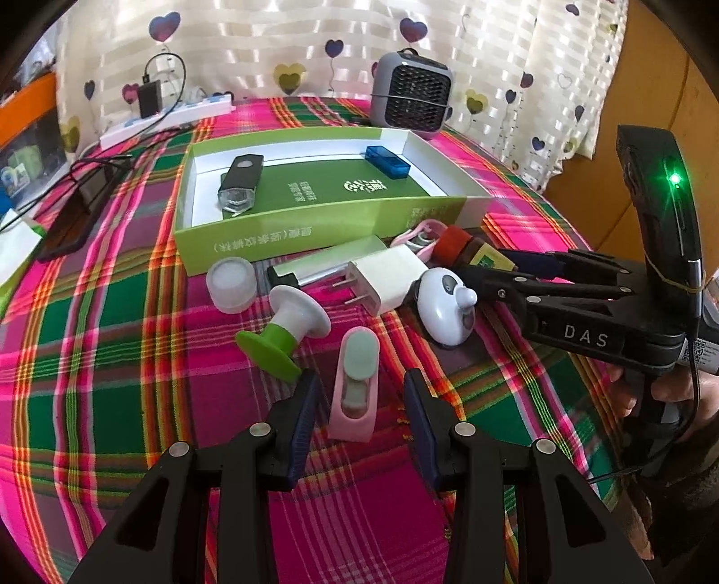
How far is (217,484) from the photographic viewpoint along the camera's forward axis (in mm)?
62

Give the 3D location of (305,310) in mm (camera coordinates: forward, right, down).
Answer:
(116, -23, 2)

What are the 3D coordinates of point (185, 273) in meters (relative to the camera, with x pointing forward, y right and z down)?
(0.148, -0.108, -0.020)

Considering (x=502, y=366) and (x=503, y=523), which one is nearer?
(x=503, y=523)

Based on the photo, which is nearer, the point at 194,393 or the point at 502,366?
the point at 194,393

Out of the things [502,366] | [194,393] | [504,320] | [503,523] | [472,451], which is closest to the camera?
[503,523]

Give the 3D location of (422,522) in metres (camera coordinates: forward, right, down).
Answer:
(0.092, 0.028, 0.096)

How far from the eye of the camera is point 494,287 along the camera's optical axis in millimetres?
139

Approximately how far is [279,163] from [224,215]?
0.314 feet

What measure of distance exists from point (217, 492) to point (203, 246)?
0.124 m

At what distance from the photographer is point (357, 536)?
0.283ft

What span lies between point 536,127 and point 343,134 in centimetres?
80.8

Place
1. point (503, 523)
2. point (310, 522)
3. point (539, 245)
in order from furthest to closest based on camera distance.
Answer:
point (539, 245)
point (310, 522)
point (503, 523)

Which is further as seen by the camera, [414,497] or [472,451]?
[414,497]

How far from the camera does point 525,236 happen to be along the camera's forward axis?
24.6cm

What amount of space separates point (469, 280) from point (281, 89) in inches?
21.68

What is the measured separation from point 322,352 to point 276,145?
0.213 metres

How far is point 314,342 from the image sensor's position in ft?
0.455

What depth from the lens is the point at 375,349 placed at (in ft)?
0.385

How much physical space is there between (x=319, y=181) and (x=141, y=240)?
0.519 ft

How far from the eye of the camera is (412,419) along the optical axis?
9.9 centimetres

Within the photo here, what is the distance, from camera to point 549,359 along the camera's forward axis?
15.7cm

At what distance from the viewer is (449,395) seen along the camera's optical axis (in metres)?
0.132
